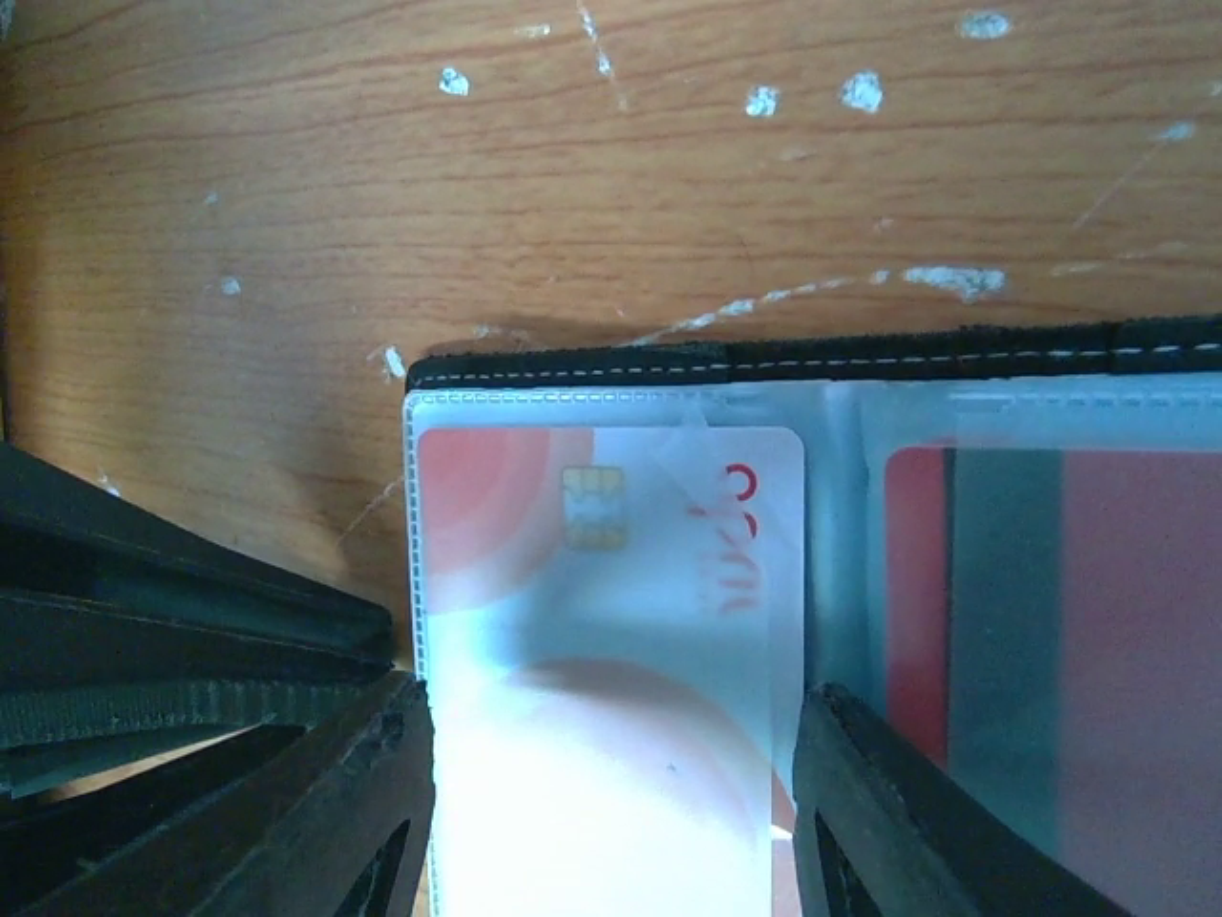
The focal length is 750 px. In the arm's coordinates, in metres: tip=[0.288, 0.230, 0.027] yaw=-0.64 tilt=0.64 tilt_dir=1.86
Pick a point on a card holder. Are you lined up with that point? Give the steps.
Card holder: at (974, 535)
Going straight down, the gripper lands at: (640, 695)
Offset right in the image ≈ 0.039 m
Offset up in the image ≈ 0.024 m
Image right, in the arm's axes = (cos(yaw), sin(yaw)) = (cos(-0.64), sin(-0.64)) = (0.802, -0.597)
Image up, in the arm's axes = (-sin(yaw), cos(yaw)) = (0.597, 0.802)
Move = offset right * image right + offset up * image up = 0.039 * (0.802, -0.597) + 0.024 * (0.597, 0.802) = (0.046, -0.004) m
Goal = tip + move = (0.288, 0.230) + (0.046, -0.004) = (0.334, 0.226) m
Distance to move = sqrt(0.046^2 + (-0.004)^2) = 0.046 m
Lined up (within 0.02 m)? 0.046 >= 0.02, so no
